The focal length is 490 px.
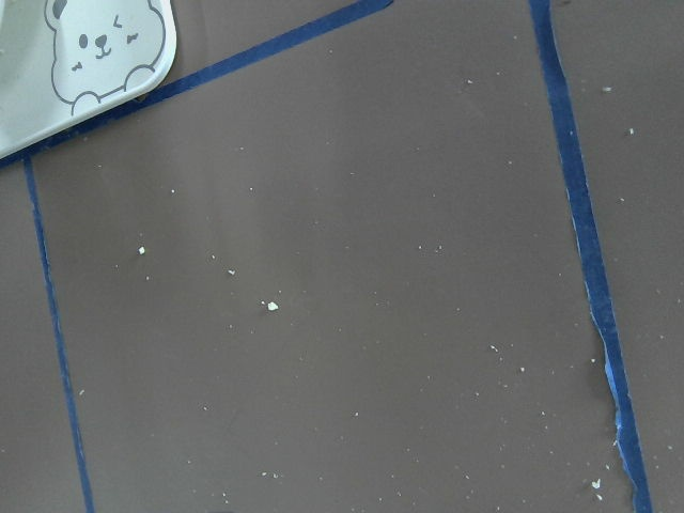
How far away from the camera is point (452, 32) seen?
267 mm

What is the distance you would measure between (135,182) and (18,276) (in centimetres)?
15.4

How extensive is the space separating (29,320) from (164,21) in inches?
10.63

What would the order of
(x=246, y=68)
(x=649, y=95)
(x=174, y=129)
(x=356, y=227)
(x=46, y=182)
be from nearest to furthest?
(x=649, y=95) → (x=356, y=227) → (x=246, y=68) → (x=174, y=129) → (x=46, y=182)

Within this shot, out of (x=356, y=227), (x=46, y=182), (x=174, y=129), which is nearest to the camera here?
(x=356, y=227)

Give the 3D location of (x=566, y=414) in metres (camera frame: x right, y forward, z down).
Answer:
(0.115, 0.255, 0.082)

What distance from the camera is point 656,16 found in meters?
0.230

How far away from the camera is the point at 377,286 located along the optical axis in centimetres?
29.2

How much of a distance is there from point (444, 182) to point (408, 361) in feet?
0.344

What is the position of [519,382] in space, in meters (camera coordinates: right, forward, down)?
(0.094, 0.263, 0.068)

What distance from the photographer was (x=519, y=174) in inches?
10.14

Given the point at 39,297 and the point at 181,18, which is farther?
the point at 39,297

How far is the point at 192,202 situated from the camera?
0.342 m

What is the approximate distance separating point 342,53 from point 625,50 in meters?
0.149

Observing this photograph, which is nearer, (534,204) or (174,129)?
(534,204)

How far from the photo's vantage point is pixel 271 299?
0.322 m

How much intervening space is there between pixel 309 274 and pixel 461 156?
11.5cm

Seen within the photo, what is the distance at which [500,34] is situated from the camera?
0.257 metres

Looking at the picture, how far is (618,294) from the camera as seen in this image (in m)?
0.243

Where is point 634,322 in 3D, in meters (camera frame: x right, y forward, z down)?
(0.142, 0.240, 0.033)

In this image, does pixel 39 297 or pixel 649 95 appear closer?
pixel 649 95

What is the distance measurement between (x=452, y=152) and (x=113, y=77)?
255mm

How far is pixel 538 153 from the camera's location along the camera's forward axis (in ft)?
0.831
